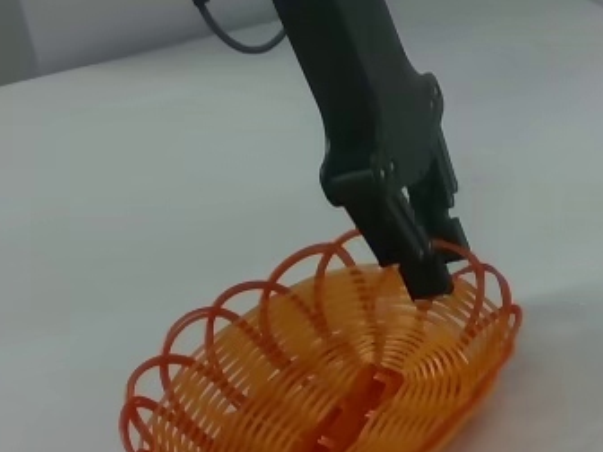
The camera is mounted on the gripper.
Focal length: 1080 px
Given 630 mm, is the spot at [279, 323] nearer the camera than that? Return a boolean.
True
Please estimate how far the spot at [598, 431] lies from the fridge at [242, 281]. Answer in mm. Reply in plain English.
This photo doesn't show any fridge.
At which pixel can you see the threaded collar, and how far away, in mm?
No threaded collar in view, so I can't say.
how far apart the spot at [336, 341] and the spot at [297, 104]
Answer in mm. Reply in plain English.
approx 299 mm
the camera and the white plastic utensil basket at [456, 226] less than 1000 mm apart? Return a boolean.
I don't see the white plastic utensil basket anywhere in the frame.
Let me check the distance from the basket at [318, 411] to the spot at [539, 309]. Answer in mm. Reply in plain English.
The distance is about 119 mm.
